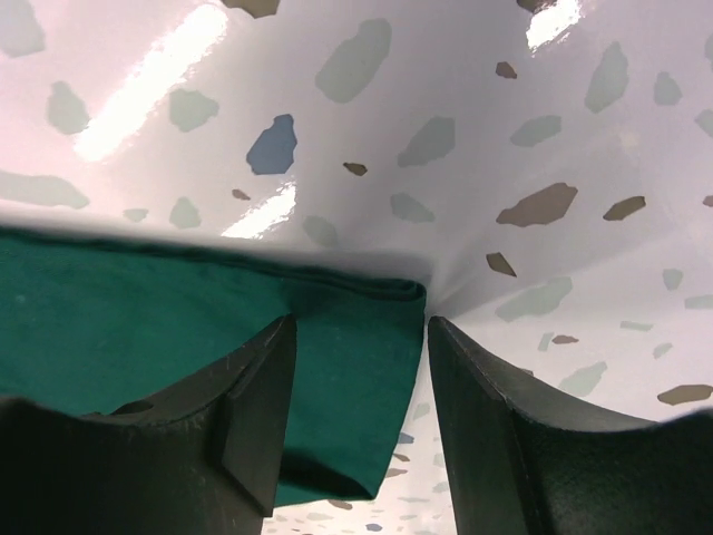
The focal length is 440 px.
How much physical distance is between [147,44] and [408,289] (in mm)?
96

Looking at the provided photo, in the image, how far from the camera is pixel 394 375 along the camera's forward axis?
0.172m

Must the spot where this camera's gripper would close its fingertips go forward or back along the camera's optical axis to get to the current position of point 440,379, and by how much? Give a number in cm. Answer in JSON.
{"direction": "back", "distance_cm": 1.9}

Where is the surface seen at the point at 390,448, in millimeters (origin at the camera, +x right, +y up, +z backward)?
(12, -84, -211)

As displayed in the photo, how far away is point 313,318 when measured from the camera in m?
0.154

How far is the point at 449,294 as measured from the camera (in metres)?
0.145

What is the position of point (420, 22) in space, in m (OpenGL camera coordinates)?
(0.012, 0.053, -0.091)

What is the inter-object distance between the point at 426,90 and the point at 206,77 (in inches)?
2.02

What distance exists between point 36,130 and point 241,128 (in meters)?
0.056

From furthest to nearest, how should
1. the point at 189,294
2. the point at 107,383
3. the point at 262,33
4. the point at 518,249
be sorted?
the point at 107,383 > the point at 189,294 > the point at 518,249 > the point at 262,33

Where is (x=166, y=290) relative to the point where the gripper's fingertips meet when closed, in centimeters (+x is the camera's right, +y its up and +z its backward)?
(-6.7, 1.2, -0.1)

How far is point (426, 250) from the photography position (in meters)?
0.133

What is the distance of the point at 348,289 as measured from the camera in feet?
0.467

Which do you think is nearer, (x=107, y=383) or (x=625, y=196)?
(x=625, y=196)

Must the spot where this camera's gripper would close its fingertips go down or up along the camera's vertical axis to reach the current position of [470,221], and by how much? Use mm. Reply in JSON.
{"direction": "up", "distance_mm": 33}

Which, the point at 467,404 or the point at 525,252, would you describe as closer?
the point at 467,404

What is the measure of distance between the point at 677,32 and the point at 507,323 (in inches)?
3.66

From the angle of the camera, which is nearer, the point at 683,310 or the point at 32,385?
the point at 683,310

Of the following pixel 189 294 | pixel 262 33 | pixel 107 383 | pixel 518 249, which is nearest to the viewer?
pixel 262 33

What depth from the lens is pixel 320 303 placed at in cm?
14.9

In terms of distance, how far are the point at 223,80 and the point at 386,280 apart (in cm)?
7.4

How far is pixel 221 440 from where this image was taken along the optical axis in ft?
0.246

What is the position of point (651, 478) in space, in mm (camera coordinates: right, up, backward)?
(26, -19, -40)

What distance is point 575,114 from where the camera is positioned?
0.332 feet

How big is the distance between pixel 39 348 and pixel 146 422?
153 millimetres

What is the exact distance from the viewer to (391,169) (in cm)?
11.5

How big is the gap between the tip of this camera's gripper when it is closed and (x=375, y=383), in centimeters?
3.9
